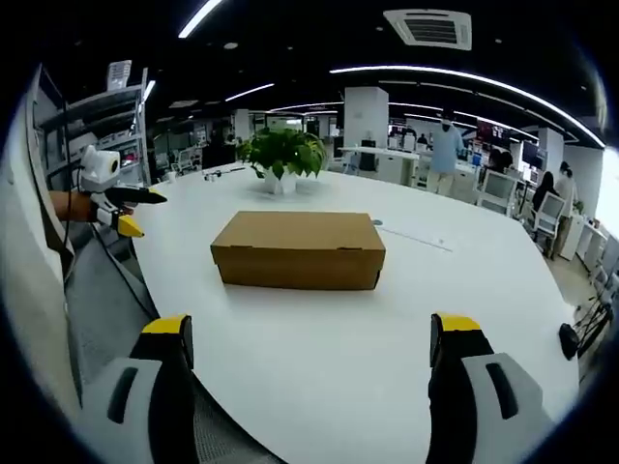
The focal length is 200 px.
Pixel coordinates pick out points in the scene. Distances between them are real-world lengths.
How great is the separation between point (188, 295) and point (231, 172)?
48.89 inches

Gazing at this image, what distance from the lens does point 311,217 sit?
0.421 metres

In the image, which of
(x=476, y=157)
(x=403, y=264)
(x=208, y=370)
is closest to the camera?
(x=208, y=370)

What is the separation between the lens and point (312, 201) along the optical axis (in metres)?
0.790

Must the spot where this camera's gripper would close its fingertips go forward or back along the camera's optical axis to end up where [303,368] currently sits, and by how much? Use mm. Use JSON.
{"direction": "forward", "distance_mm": 94}

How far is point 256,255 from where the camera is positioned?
0.328 metres

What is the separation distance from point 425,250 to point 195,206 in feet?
2.802

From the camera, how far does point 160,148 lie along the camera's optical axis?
4618 mm

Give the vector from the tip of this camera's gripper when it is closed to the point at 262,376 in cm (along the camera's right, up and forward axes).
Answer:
(-7.3, -13.6, 8.0)

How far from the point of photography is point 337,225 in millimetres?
388

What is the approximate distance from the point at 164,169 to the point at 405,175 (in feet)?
18.760

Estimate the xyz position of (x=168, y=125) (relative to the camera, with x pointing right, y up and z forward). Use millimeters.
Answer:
(-4361, 3184, 4557)

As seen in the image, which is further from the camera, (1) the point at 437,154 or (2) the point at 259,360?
(1) the point at 437,154

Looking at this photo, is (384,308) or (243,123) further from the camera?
(243,123)

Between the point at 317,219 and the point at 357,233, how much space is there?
8.9cm

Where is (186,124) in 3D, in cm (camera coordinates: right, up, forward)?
(-386.8, 325.0, 488.0)

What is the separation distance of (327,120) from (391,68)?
289.7 centimetres

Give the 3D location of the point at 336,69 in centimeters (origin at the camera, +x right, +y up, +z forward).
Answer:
(56.0, 350.4, 345.3)

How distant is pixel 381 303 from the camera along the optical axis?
324 millimetres

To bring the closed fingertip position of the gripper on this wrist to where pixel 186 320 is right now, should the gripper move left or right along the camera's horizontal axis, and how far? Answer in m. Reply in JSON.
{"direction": "left", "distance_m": 0.080}

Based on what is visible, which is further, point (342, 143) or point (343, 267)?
point (342, 143)

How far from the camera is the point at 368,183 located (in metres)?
1.059

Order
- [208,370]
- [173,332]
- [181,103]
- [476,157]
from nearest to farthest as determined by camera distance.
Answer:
[173,332]
[208,370]
[476,157]
[181,103]

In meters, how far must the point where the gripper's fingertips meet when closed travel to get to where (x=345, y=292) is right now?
0.240

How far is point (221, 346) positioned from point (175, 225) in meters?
0.530

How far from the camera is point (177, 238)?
0.525 metres

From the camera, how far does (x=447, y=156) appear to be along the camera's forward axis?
2064 millimetres
